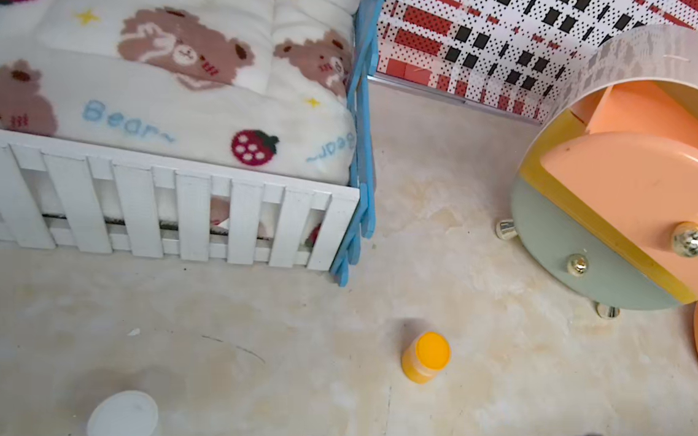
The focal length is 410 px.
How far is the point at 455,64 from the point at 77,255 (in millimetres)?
502

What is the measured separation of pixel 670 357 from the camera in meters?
0.44

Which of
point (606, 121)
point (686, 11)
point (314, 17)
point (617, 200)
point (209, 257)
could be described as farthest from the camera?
point (686, 11)

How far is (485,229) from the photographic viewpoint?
1.554 feet

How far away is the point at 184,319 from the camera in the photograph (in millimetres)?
343

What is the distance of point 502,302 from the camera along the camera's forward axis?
0.42m

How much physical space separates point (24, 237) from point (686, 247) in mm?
445

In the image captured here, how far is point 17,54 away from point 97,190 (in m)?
0.10

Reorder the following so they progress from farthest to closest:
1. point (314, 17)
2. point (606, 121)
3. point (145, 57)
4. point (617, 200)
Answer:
1. point (314, 17)
2. point (145, 57)
3. point (606, 121)
4. point (617, 200)

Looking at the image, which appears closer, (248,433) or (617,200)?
(617,200)

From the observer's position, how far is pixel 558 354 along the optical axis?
40.1 centimetres

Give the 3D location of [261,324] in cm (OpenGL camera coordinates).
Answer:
(-6.4, -8.0, -35.3)

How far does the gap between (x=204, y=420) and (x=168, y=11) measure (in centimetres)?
28.5

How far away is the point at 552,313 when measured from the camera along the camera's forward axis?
0.43m

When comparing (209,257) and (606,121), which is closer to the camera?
(606,121)

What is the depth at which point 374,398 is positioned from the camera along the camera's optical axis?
339mm

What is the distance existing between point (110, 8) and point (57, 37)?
0.128 ft

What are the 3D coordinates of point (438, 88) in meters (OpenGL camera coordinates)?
(0.141, 0.186, -0.625)

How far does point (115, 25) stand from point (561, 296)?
470 millimetres

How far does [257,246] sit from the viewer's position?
1.171 ft

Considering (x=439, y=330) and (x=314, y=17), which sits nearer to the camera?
(x=439, y=330)

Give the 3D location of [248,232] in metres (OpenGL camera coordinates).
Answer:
(-0.069, -0.011, -0.338)

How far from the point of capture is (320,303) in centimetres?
37.4
